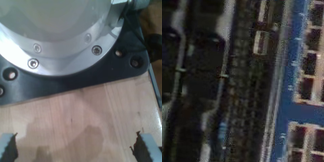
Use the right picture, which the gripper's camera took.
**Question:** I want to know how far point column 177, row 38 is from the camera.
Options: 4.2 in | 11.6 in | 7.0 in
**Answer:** 11.6 in

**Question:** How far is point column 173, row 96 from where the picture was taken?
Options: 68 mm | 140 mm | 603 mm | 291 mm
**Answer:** 291 mm

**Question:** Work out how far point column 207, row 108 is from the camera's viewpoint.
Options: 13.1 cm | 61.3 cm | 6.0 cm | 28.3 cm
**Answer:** 28.3 cm

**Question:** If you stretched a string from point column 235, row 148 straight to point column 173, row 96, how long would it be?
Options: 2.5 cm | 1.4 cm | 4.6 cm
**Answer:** 4.6 cm

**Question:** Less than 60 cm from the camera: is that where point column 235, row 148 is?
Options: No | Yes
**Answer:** Yes

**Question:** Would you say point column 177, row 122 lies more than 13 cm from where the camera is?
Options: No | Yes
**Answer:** Yes

